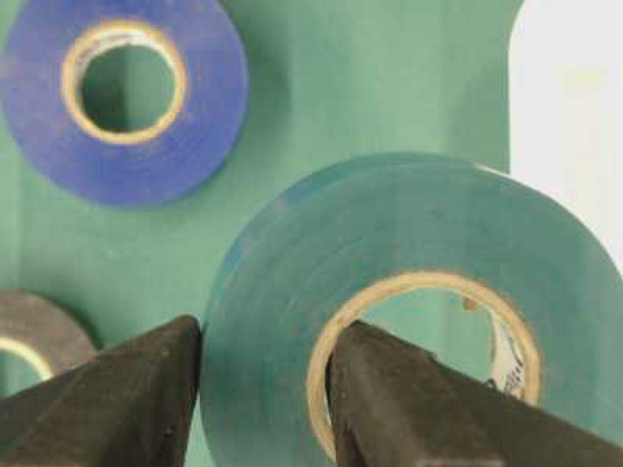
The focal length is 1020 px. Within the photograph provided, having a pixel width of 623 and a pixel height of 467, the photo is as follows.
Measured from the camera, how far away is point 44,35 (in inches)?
11.30

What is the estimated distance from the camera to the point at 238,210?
312 millimetres

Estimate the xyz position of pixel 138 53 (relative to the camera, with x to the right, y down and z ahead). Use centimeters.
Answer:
(-5.2, -5.4, 30.7)

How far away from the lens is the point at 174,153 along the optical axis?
292mm

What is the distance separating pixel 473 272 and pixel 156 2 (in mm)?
174

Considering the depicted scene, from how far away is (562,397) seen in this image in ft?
0.48

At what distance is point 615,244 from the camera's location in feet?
1.04

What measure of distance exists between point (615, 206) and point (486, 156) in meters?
0.04

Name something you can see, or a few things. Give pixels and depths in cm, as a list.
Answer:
- teal-green tape roll [431,225]: 14.5 cm

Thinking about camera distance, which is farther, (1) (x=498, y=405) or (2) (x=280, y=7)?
(2) (x=280, y=7)

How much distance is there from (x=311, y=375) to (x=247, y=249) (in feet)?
0.07

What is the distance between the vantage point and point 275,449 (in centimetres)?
14.5

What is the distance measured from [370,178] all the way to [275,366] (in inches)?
1.18

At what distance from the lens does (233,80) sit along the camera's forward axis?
292 millimetres

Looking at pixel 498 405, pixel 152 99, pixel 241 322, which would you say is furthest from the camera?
pixel 152 99

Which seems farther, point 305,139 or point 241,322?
point 305,139

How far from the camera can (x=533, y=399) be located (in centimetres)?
14.7

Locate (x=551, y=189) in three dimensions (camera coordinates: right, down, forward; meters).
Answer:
(0.067, -0.012, 0.288)
